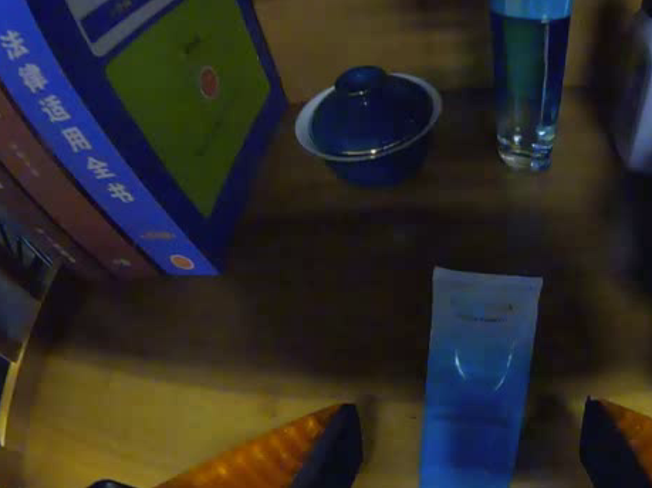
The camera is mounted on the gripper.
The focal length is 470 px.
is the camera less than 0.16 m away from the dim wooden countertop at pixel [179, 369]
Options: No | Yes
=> No
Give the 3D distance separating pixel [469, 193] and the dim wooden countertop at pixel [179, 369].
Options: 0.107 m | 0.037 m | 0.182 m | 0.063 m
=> 0.182 m
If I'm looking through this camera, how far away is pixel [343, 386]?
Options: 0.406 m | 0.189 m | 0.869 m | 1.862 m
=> 0.189 m
